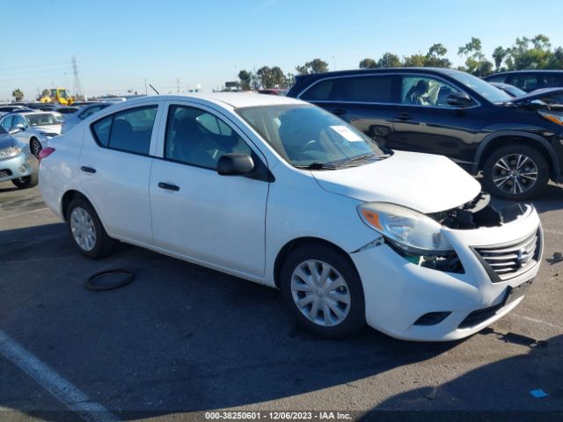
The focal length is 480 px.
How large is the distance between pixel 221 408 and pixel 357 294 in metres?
1.09

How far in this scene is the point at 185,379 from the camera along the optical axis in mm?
2994

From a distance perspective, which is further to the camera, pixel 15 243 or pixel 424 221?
pixel 15 243

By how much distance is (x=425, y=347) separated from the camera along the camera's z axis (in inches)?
127

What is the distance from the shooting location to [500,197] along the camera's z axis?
6988 mm

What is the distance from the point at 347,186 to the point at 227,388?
149 centimetres

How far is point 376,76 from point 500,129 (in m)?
2.17

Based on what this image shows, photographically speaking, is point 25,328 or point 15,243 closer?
point 25,328

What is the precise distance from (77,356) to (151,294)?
1.01 meters

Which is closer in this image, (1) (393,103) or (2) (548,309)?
(2) (548,309)

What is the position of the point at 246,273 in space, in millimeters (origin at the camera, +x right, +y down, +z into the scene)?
(-271, 490, 3721)

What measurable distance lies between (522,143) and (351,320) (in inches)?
197

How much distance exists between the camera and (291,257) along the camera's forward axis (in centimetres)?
336

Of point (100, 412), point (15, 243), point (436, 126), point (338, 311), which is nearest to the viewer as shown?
point (100, 412)

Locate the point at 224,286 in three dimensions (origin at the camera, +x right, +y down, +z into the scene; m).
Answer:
(-0.52, 0.69, 4.37)

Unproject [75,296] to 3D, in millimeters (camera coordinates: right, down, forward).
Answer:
(-1842, 766, 4262)

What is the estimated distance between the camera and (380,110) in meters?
7.72

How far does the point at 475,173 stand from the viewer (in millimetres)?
7078

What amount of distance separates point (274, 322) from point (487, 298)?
1555mm

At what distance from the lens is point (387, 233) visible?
2.93 metres

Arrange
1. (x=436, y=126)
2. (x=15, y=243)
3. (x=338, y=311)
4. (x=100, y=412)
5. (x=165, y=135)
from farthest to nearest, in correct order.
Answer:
1. (x=436, y=126)
2. (x=15, y=243)
3. (x=165, y=135)
4. (x=338, y=311)
5. (x=100, y=412)

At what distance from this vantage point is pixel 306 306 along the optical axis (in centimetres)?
341

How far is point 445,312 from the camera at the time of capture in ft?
9.46
